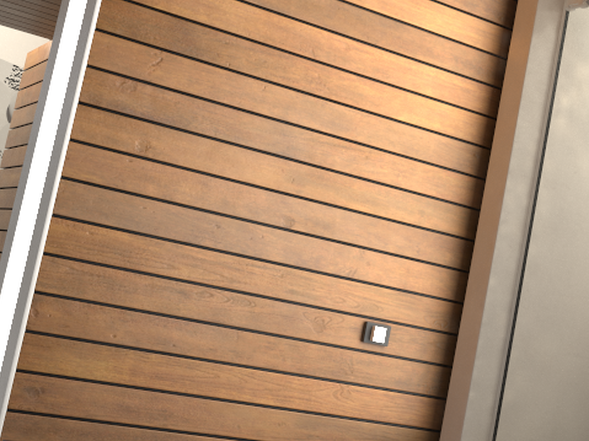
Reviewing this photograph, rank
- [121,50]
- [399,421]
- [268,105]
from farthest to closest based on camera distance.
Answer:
[399,421]
[268,105]
[121,50]

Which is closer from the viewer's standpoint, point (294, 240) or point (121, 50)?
point (121, 50)

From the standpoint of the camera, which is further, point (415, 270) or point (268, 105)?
point (415, 270)

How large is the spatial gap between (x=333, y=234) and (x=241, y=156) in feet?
1.61

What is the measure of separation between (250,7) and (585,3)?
1421mm

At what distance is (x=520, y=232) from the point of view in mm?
4464

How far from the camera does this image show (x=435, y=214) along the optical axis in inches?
177

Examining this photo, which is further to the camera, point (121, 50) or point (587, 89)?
point (587, 89)

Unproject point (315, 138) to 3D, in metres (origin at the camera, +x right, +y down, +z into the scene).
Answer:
(0.08, -0.32, 4.24)

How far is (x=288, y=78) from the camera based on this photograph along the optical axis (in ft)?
13.7

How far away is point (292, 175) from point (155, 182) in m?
0.55

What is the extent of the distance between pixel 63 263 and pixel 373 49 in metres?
1.49

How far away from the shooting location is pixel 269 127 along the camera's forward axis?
4156 mm

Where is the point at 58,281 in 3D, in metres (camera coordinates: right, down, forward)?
(-0.81, 0.21, 3.82)

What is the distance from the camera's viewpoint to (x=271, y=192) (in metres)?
4.16

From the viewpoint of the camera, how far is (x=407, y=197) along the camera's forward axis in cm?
443

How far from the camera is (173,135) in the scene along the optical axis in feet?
13.1

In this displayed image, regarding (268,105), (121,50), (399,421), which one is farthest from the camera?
(399,421)

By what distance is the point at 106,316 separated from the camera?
389 cm

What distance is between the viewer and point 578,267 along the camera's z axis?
15.1 feet

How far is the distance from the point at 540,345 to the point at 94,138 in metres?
2.02

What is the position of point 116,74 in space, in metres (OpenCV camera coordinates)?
(-0.63, -0.52, 3.91)

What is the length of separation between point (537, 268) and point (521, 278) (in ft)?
0.35
